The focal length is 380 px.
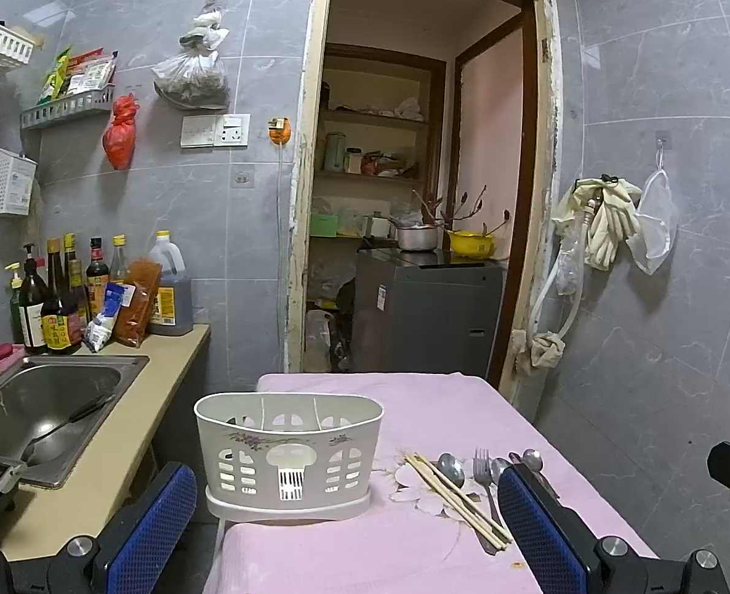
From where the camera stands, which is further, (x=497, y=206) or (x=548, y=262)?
(x=497, y=206)

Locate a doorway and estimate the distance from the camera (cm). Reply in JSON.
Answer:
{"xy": [415, 190], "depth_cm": 232.7}

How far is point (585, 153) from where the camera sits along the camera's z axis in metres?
1.007

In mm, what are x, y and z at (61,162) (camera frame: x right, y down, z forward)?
(-808, -415, 745)

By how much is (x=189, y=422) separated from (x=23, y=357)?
0.531m

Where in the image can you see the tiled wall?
(692, 239)

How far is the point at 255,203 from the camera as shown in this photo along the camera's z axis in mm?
902

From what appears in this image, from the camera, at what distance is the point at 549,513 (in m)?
0.073

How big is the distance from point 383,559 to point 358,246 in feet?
6.694

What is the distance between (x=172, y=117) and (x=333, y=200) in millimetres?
1500

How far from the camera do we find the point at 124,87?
2.444 ft

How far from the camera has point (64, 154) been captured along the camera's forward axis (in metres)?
0.744

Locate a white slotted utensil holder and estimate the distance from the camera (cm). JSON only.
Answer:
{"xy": [287, 455], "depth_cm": 32.5}

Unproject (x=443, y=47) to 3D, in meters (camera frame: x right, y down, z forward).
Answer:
(0.503, -1.610, 1.996)

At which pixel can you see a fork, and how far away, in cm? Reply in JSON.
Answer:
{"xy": [484, 473], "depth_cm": 46.3}

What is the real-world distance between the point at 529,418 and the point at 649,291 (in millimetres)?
655

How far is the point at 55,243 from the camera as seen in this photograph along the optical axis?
630 mm

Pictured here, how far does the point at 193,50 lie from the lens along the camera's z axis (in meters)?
0.708

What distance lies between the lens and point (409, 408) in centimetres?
62.1

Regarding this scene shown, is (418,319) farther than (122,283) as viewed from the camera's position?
Yes

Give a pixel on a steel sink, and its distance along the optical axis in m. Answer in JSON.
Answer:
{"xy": [46, 405], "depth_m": 0.598}

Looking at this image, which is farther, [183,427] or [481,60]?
[481,60]
